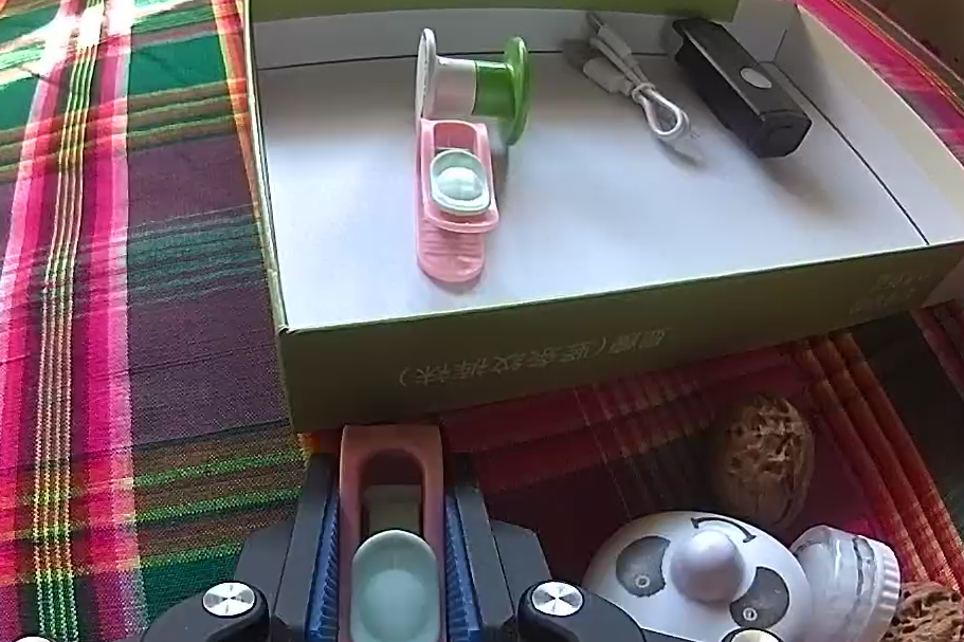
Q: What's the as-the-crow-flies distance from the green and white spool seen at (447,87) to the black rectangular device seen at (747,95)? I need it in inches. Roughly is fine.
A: Roughly 4 inches
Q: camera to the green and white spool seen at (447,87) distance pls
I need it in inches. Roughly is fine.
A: Roughly 7 inches
